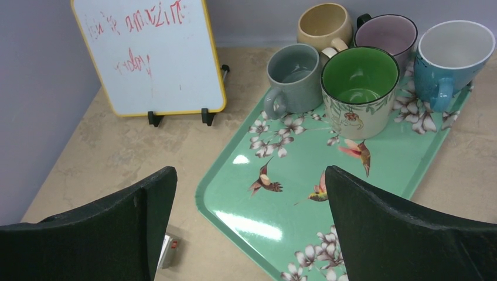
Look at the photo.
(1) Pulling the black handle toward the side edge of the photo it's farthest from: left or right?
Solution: left
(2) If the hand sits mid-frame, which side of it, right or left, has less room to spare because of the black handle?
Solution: right
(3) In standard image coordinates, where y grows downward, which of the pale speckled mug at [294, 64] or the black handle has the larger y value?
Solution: the pale speckled mug
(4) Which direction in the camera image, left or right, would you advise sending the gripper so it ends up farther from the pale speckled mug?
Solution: left
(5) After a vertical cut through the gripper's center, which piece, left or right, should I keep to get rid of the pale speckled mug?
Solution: left
